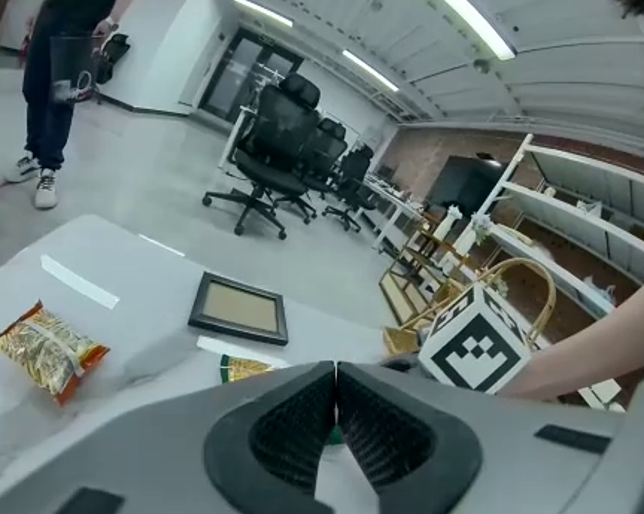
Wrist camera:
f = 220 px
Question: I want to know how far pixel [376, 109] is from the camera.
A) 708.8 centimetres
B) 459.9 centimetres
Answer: B) 459.9 centimetres

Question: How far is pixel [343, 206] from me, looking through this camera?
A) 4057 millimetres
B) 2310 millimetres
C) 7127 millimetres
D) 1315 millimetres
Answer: A) 4057 millimetres

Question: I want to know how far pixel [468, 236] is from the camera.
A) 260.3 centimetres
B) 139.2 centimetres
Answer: B) 139.2 centimetres

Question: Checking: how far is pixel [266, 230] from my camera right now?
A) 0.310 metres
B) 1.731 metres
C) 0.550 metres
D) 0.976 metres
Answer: B) 1.731 metres

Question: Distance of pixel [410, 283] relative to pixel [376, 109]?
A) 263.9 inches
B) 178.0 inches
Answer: B) 178.0 inches

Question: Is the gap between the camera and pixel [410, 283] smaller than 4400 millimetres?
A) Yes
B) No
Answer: A) Yes

